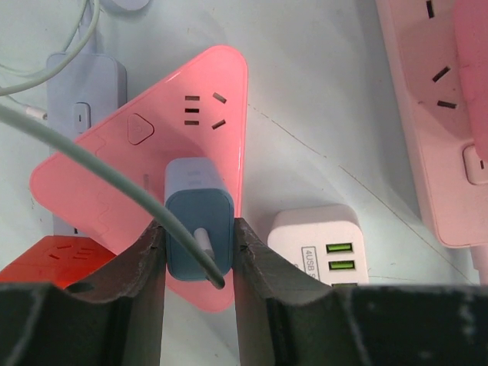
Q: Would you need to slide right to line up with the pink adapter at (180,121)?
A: No
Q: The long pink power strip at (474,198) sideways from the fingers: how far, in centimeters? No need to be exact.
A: Right: 12cm
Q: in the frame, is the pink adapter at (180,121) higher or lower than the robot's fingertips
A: Higher
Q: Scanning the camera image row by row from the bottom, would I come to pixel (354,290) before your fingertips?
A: Yes
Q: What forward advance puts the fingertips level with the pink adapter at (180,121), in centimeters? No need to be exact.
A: 5cm
